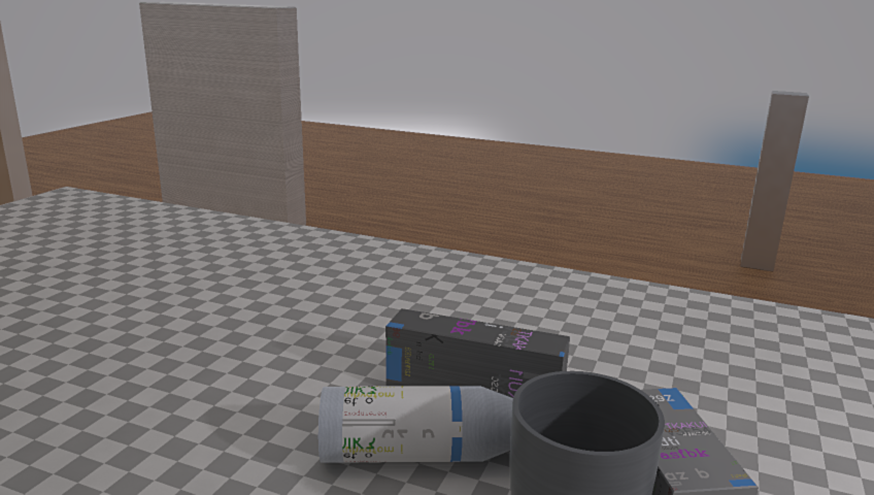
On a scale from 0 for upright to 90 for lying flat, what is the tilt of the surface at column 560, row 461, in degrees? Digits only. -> 0
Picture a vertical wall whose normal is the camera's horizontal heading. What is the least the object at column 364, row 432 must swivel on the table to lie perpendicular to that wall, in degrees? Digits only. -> 87
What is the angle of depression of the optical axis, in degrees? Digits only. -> 20
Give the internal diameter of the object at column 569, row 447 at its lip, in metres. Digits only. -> 0.076
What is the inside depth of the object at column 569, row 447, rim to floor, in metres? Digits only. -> 0.075
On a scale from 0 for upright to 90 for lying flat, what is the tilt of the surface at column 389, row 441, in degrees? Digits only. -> 7
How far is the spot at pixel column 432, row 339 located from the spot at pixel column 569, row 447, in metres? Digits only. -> 0.183
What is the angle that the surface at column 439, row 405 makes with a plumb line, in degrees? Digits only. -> 62
